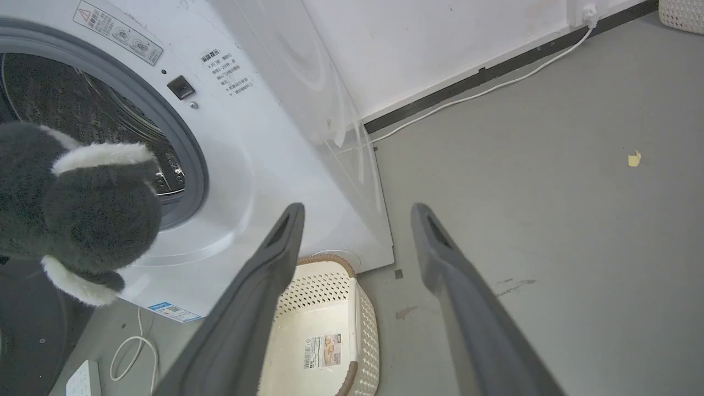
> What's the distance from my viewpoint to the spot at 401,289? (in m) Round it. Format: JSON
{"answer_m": 0.54}
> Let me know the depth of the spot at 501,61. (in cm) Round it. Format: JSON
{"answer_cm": 77}
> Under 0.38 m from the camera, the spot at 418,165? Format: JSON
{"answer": false}
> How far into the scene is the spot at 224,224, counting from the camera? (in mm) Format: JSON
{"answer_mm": 460}
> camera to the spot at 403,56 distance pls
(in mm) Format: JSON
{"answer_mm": 759}
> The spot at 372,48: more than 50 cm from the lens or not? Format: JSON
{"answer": true}
